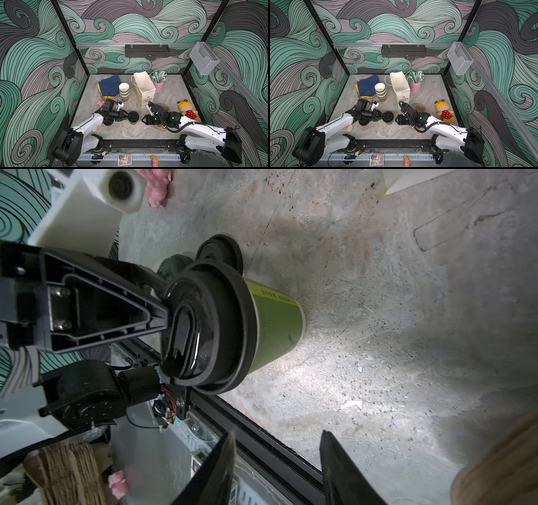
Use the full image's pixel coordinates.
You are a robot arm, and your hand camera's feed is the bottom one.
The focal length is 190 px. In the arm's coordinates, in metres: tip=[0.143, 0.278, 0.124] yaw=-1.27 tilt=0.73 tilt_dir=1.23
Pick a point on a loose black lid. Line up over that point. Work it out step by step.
Loose black lid: at (221, 253)
Spot straight below the gripper: (342, 382)
Gap right in the image ~ -0.149 m
Gap up in the image ~ 0.140 m
Image right, in the arm's axes = (cos(yaw), sin(yaw)) = (cos(-1.27), sin(-1.27)) = (0.296, -0.955)
Image up, in the arm's axes = (-sin(yaw), cos(yaw)) = (0.955, 0.296)
Move = gap right * image right + gap up * image up = -0.149 * (0.296, -0.955) + 0.140 * (0.955, 0.296) = (0.090, 0.184) m
New position = tip + move = (0.143, 0.278) + (0.090, 0.184) = (0.233, 0.462) m
Length of the move = sqrt(0.090**2 + 0.184**2) = 0.205 m
Lined up already (within 0.02 m)? 0.205 >= 0.02, so no
